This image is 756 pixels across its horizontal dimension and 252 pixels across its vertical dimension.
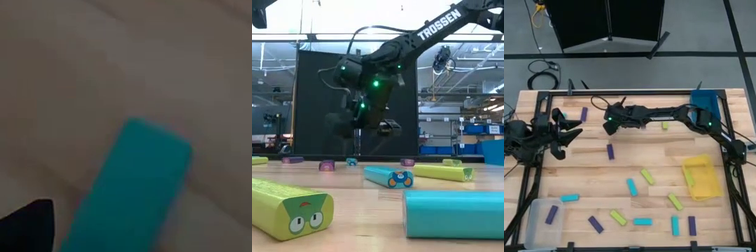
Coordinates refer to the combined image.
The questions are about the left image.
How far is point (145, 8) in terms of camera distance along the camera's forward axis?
0.155m

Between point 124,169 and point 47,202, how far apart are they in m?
0.036

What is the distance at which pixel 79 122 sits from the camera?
14.0 cm

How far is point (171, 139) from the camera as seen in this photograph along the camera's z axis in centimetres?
13.4

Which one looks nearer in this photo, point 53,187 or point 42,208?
point 42,208

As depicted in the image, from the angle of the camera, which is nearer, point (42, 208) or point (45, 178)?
point (42, 208)

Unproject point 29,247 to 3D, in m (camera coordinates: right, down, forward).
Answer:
(-0.021, 0.026, 0.085)

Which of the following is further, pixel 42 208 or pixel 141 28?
pixel 141 28

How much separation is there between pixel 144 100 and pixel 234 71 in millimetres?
35

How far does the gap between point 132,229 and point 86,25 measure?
0.077 m

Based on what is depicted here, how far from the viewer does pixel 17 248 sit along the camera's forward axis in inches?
3.09

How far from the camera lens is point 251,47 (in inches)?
5.90

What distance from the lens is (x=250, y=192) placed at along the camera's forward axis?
0.133 metres

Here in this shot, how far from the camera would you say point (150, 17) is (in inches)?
6.04

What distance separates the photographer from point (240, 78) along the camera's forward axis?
0.146m

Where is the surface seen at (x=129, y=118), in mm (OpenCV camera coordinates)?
(1, -2, 139)

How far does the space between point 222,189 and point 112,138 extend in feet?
0.135
